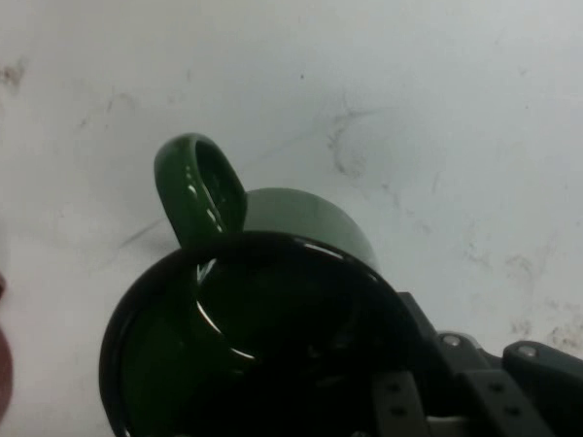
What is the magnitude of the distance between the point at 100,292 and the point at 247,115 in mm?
114

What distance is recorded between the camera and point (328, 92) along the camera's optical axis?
0.937 feet

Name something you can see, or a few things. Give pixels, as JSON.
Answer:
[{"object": "mug", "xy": [271, 316]}]

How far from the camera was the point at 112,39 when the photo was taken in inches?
11.39

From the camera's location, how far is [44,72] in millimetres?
291

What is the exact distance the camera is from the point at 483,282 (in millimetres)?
285

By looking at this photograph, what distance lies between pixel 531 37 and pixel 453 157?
0.07m

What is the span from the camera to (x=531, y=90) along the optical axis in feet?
0.92

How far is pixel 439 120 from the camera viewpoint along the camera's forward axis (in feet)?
0.93

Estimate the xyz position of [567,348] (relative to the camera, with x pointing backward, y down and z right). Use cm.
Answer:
(-28.4, 6.2, 13.2)

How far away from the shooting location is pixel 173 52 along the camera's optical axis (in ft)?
0.94

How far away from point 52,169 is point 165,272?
18.4 centimetres

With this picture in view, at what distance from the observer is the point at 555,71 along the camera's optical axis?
11.01 inches

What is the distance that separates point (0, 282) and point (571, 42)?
11.74 inches

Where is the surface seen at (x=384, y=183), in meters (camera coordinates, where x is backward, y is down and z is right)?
(-0.286, -0.017, 0.045)
